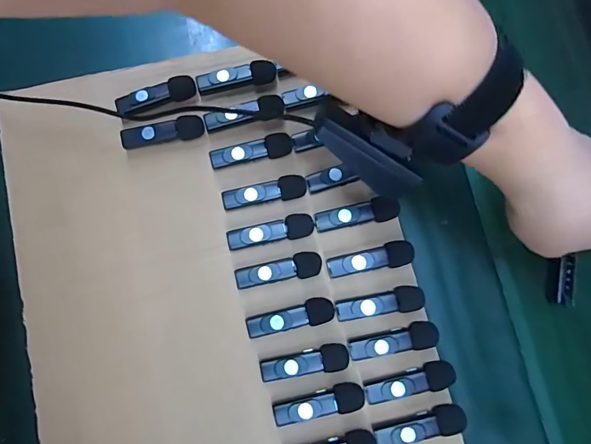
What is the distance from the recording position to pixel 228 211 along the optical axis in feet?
1.07

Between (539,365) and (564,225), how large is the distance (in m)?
0.16

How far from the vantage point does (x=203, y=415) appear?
1.028 ft

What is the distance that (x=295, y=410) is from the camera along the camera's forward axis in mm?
303

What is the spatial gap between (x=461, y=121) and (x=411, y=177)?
5.7 centimetres

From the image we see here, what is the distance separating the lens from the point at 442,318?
328mm

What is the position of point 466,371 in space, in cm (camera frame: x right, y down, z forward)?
(12.5, 10.9, 32.6)

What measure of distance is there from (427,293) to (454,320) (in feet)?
0.10

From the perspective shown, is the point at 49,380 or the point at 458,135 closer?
the point at 458,135

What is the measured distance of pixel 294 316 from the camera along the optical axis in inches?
12.32

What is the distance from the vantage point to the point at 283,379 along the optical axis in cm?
31.0

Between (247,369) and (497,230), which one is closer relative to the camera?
(247,369)

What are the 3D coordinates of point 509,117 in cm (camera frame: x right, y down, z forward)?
(9.7, -4.8, 19.4)

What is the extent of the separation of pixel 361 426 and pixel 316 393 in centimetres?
4.1

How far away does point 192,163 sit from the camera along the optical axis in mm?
329

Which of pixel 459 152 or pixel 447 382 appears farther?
pixel 447 382

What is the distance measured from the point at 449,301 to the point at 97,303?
0.890 ft

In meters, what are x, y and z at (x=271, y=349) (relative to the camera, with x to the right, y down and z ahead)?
(-0.019, 0.095, 0.319)

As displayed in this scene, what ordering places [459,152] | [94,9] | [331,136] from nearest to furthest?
[94,9]
[459,152]
[331,136]

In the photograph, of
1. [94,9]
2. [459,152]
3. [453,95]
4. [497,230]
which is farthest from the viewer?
[497,230]

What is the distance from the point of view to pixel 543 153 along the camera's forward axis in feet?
0.69

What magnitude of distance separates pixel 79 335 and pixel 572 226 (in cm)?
33.8

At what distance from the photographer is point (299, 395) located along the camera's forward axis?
0.31 m
